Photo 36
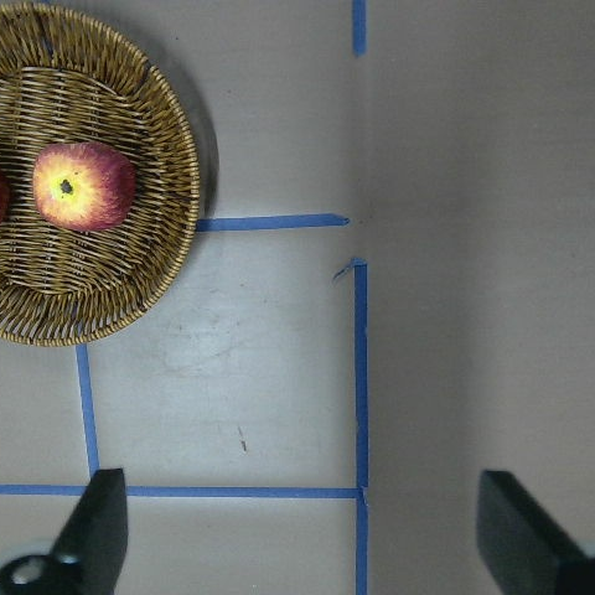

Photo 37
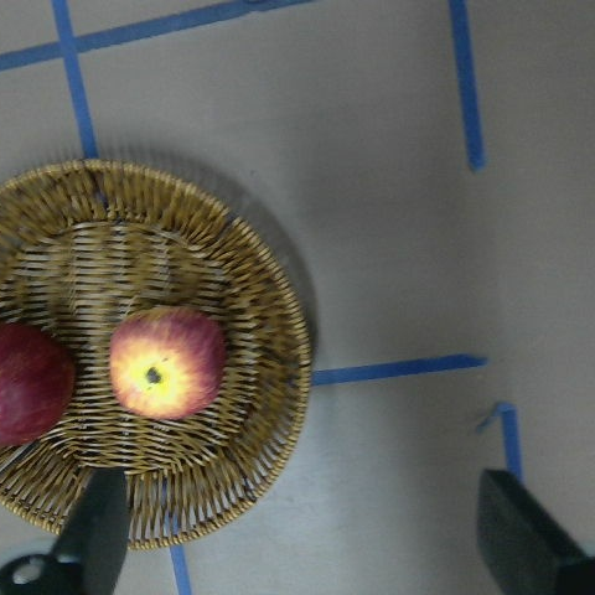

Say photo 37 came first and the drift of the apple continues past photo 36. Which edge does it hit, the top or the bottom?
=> The top
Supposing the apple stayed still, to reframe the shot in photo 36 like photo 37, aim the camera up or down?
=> Up
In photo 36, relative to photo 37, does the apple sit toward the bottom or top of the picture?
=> Top
